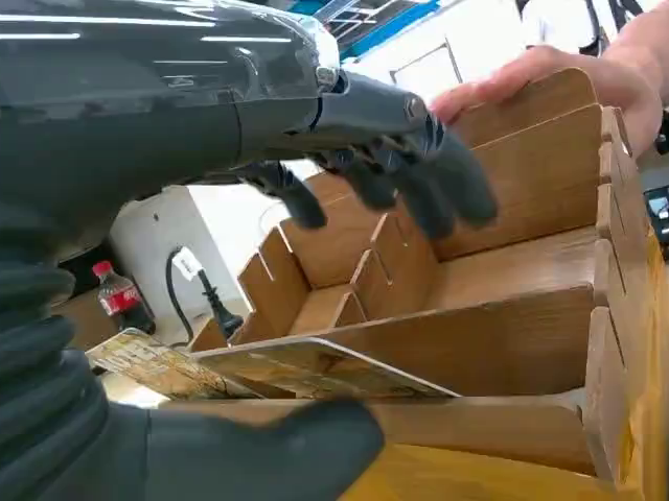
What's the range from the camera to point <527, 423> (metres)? I'd estimate 0.105m.
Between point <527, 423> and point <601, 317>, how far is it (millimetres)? 33mm
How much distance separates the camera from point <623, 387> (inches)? I'd say 4.4in.
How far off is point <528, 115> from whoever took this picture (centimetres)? Depth: 21.8cm.
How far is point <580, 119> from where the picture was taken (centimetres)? About 19.1cm from the camera.
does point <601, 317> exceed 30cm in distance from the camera No
